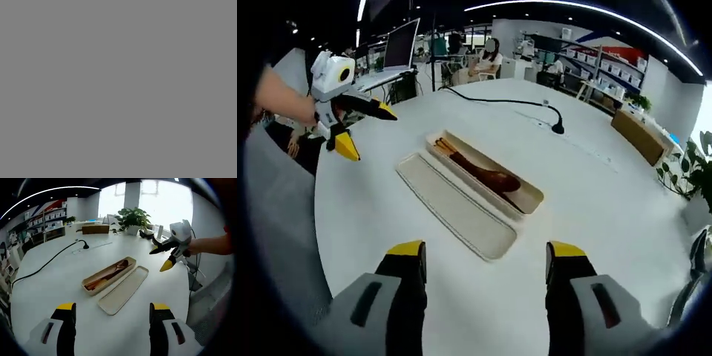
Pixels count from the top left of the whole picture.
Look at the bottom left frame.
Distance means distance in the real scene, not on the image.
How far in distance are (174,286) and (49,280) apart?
501mm

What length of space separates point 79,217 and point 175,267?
604.9 cm

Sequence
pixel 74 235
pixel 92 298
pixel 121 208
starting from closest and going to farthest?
1. pixel 92 298
2. pixel 74 235
3. pixel 121 208

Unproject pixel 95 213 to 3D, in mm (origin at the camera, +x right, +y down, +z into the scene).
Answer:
(-1279, -3342, 3823)

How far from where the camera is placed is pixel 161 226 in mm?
888

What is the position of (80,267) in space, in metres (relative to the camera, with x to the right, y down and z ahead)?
(-0.145, 0.000, 0.295)

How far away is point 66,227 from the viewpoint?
206.2 cm

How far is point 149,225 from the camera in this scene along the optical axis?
1626 millimetres

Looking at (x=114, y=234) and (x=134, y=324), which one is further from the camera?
(x=114, y=234)

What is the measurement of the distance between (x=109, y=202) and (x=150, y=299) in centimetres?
424.5

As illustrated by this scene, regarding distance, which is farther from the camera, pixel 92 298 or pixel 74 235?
pixel 74 235

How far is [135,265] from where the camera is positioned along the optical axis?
349mm

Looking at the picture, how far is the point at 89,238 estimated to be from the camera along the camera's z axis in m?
0.635

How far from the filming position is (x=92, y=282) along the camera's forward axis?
0.230 metres

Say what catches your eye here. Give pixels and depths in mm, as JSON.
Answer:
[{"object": "cutlery case", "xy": [108, 275], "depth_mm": 261}]

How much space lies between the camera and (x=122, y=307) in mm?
184

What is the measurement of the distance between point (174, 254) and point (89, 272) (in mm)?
311

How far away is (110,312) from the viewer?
16.8 cm
